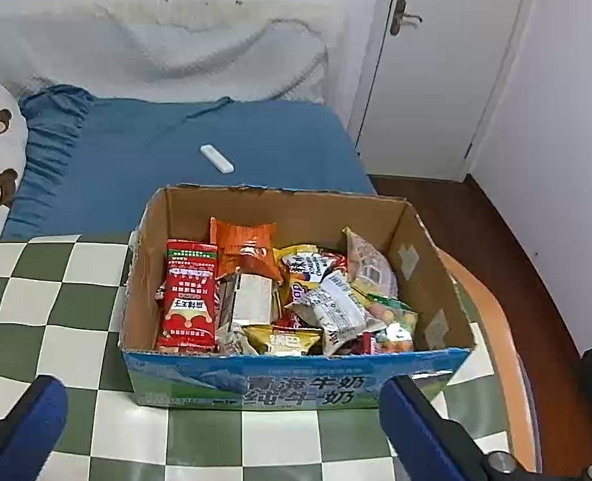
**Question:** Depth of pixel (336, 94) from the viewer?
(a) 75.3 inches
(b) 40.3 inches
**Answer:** (a)

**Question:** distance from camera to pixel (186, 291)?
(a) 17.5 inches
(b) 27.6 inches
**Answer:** (a)

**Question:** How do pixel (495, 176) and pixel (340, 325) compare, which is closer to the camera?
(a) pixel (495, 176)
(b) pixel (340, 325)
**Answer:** (b)

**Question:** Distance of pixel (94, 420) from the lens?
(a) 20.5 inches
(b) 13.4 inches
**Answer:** (b)

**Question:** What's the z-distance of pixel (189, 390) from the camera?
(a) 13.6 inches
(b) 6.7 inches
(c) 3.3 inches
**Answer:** (a)

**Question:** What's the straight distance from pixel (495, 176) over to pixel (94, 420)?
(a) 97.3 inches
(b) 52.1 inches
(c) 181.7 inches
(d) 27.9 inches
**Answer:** (a)

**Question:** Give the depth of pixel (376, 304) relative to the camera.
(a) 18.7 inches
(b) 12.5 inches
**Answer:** (a)

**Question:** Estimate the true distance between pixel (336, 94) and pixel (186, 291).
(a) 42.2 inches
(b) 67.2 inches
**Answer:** (b)

